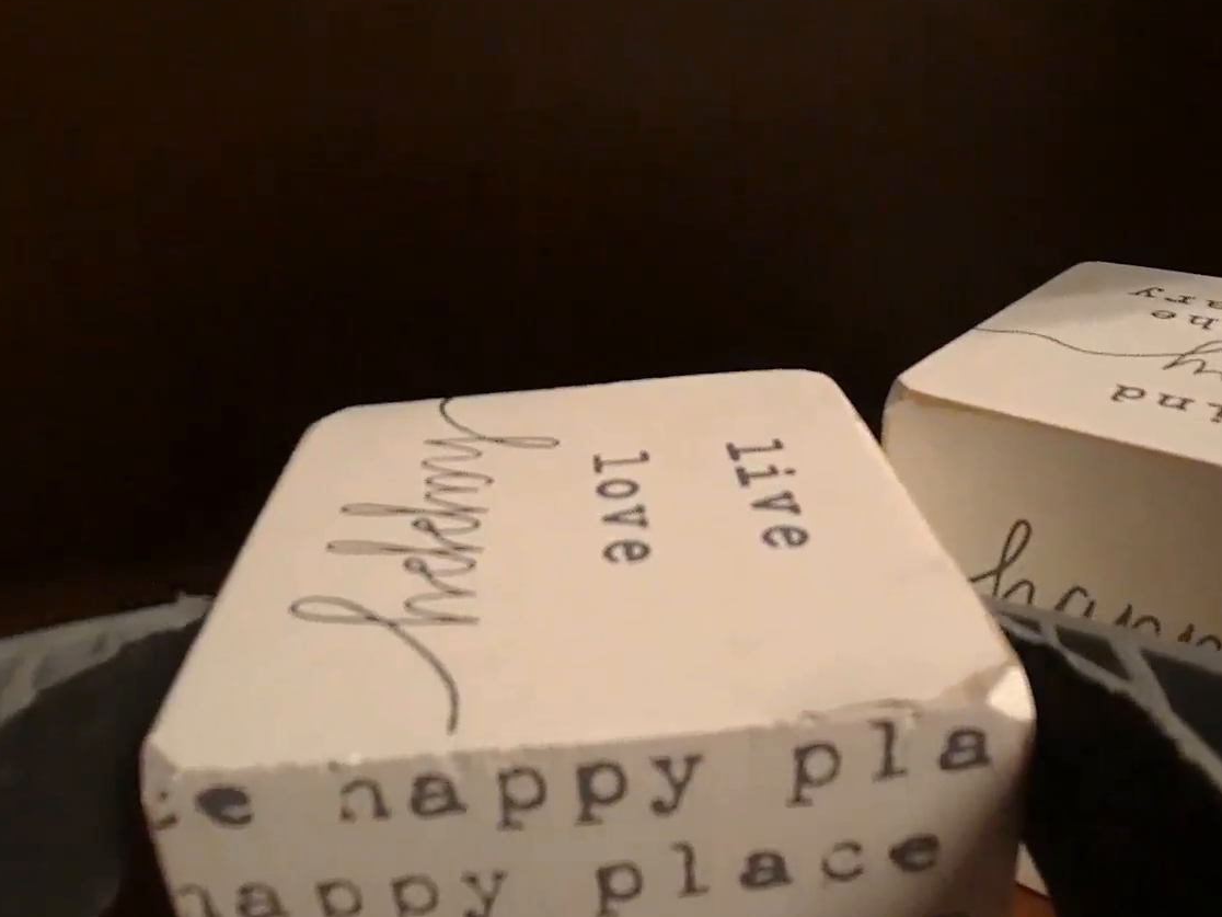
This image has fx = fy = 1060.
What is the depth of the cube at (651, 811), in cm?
8.7
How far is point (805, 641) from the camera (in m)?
0.09
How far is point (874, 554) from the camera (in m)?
0.10
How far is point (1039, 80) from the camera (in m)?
0.31
